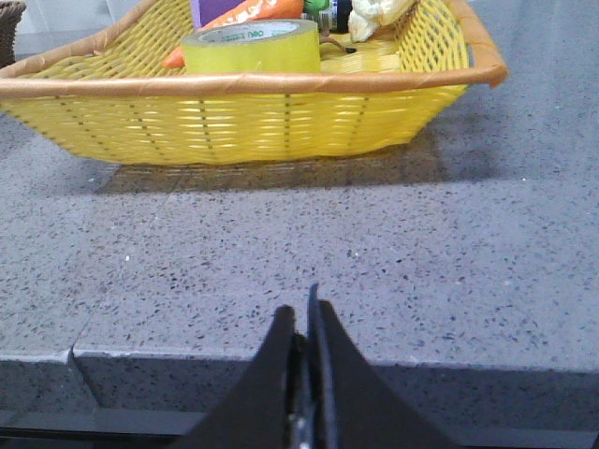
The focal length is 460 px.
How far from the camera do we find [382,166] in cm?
29.0

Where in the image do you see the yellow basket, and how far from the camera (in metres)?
[235,117], 0.256 metres

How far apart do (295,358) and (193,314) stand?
11.6 centimetres

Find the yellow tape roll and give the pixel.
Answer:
(253,47)

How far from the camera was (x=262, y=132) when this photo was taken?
10.50 inches

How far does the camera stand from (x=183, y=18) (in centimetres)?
51.4

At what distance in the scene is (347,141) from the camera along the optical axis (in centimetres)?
28.1

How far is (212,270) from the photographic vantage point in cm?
22.0

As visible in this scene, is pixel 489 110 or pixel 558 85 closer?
pixel 489 110

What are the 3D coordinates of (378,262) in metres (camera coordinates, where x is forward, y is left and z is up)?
(0.214, -0.038, -0.023)

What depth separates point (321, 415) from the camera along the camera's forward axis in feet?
0.255

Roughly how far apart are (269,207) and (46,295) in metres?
0.118

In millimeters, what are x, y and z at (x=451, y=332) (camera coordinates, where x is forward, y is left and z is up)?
(177, -59, -45)

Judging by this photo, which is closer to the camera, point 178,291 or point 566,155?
point 178,291

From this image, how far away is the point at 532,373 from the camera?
0.535 feet

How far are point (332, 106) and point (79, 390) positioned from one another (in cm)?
18.0

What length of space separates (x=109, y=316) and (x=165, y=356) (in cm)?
3.8

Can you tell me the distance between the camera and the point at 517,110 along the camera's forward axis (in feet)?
1.117

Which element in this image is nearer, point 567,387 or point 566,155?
point 567,387
